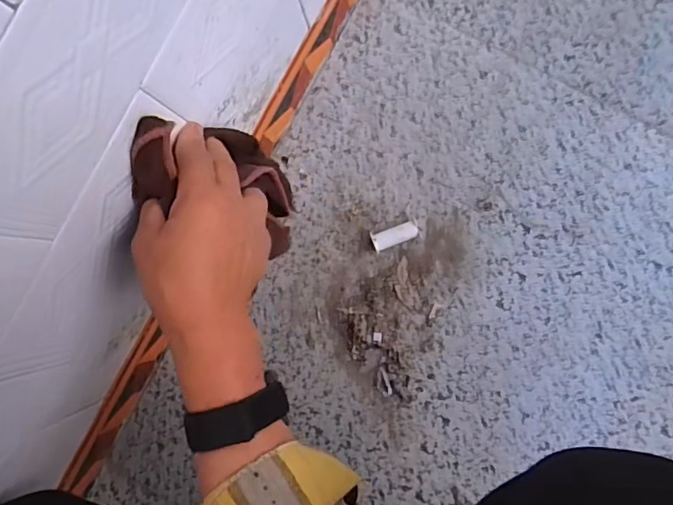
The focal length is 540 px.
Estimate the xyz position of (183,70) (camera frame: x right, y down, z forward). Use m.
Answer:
(-0.098, -0.117, 0.348)

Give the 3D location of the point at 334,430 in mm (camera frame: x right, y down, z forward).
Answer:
(-1, 187, 570)

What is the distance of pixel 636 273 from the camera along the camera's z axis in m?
0.535

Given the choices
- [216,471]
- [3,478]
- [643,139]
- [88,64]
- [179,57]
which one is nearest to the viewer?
[88,64]

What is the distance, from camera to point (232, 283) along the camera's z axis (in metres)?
0.335

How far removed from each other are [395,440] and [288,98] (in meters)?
0.372

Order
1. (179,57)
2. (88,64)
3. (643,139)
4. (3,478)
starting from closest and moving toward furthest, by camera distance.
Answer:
(88,64) → (179,57) → (3,478) → (643,139)

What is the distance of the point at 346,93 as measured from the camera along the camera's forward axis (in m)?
0.581

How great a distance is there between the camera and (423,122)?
0.570 m

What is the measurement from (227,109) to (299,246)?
0.616 feet

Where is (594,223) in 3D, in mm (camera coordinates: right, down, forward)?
(261, -29, 543)

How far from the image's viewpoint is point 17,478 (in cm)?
43.2

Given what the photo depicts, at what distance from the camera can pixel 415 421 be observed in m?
0.560

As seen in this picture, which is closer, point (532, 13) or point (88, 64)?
point (88, 64)

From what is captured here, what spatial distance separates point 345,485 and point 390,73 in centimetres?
42.0

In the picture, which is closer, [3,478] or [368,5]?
[3,478]

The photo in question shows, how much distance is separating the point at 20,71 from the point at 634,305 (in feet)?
1.779

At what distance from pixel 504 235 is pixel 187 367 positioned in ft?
1.195

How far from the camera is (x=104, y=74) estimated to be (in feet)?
0.935

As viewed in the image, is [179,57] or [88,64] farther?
[179,57]

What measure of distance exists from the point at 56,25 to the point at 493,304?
450 millimetres

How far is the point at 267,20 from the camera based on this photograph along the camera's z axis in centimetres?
42.1

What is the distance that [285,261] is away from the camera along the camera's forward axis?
0.581m
